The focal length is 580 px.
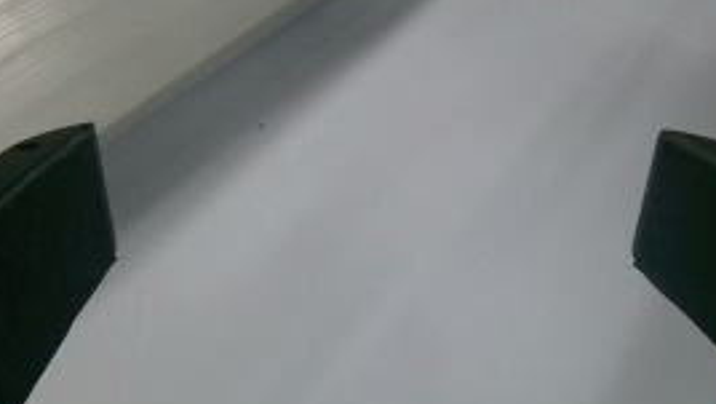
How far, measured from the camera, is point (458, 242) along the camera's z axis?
0.825 ft

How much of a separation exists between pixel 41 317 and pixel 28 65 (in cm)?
23.1

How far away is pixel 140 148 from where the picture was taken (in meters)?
0.260

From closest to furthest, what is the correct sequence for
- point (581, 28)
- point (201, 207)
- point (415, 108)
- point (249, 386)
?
point (249, 386)
point (201, 207)
point (415, 108)
point (581, 28)

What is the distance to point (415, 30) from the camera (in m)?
0.323

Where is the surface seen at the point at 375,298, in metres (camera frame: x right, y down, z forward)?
(0.007, 0.038, 0.234)

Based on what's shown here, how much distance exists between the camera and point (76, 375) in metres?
0.205

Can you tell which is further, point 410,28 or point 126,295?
point 410,28

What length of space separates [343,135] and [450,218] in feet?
0.211

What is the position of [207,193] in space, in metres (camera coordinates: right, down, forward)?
(-0.066, -0.004, 0.252)

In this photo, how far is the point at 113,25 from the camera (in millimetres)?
281

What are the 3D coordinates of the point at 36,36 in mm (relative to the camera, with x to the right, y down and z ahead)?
(-158, -81, 272)

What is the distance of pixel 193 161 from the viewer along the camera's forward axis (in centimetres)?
26.0

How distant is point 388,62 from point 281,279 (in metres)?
0.136

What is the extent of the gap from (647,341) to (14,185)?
236mm

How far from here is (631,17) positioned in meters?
0.349

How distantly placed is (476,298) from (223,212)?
11.1 centimetres

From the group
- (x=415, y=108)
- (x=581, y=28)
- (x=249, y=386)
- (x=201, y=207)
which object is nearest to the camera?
(x=249, y=386)

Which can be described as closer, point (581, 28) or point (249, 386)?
point (249, 386)

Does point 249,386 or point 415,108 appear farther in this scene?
point 415,108

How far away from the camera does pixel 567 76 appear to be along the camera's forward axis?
12.43 inches

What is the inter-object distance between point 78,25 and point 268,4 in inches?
3.78

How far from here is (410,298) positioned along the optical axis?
23.6cm
